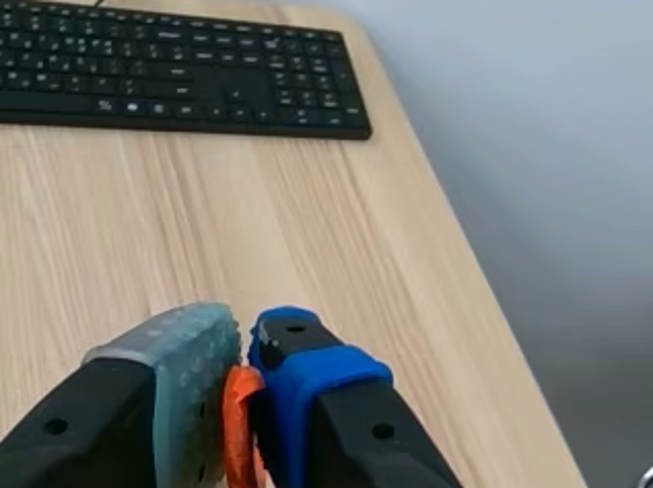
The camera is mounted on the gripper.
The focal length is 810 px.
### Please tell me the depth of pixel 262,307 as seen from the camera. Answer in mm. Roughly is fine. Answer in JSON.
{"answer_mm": 522}

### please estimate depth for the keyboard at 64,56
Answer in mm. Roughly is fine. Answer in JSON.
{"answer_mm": 587}

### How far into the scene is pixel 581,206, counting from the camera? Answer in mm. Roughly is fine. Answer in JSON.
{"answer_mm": 783}

